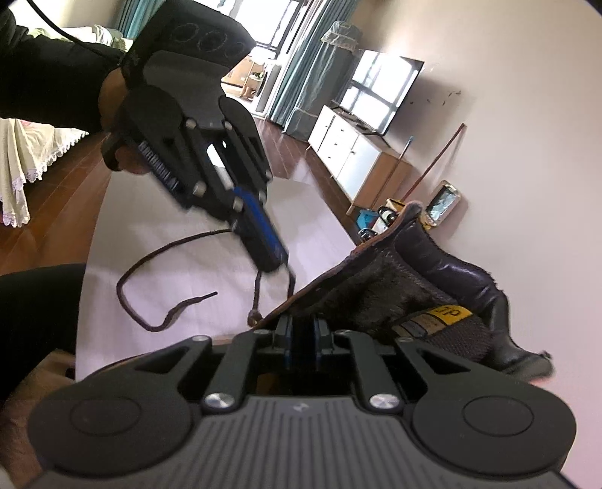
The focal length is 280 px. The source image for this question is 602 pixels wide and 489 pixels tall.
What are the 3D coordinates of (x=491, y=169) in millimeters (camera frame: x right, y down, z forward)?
(1083, -493, 1286)

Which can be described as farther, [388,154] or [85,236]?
[388,154]

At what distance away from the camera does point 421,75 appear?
5.910 feet

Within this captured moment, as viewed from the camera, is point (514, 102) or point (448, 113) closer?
point (514, 102)

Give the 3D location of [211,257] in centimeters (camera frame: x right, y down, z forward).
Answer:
(-10.5, 0.1, 31.7)

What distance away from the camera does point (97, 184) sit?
126.9 centimetres

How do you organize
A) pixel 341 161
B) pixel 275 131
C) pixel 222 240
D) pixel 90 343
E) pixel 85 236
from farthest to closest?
pixel 275 131, pixel 341 161, pixel 85 236, pixel 222 240, pixel 90 343

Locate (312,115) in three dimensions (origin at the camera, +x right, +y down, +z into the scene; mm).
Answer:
(130, -1657, 3018)

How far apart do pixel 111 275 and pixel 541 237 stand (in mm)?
1550

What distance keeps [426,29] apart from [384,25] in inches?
31.86

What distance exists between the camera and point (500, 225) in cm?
121.9

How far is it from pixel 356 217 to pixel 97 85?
2.017m

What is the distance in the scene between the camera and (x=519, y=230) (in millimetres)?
1110

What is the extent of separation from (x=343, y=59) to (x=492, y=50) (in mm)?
1847

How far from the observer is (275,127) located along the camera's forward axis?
333.4cm

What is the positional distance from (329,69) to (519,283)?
285.0 centimetres

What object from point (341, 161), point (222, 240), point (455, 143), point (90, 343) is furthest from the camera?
point (341, 161)

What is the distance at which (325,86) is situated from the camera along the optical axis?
110.33 inches

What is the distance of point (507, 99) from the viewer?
1133 millimetres

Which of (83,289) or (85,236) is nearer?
(83,289)

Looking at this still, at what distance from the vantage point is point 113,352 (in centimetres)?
18.3

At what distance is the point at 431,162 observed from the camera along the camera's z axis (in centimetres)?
171.4

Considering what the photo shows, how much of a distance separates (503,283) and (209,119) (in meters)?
1.501
